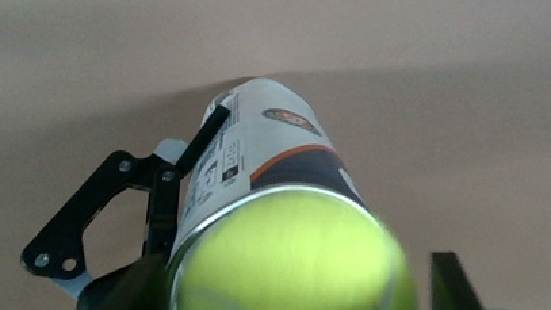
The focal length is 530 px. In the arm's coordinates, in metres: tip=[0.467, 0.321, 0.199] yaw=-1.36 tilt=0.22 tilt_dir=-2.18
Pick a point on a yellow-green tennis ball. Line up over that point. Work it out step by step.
Yellow-green tennis ball: at (298, 299)
Spot straight below the gripper: (298, 268)
Offset right in the picture ≈ -0.002 m
Offset up in the picture ≈ 0.000 m
Picture right, in the arm's axes = (cos(yaw), sin(yaw)) = (cos(-1.36), sin(-1.36)) = (0.209, -0.978)
Picture up, in the arm's axes = (-sin(yaw), cos(yaw)) = (0.978, 0.209)
Move = offset right · picture right + offset up · picture up = -0.002 · (0.209, -0.978) + 0.000 · (0.978, 0.209) = (0.000, 0.002) m
Target = tip + move = (0.467, 0.321) + (0.000, 0.002) = (0.467, 0.323) m
Length of the move = √(0.000² + 0.002²) = 0.002 m
Lined up to begin with (within 0.02 m)? 0.002 < 0.02, so yes
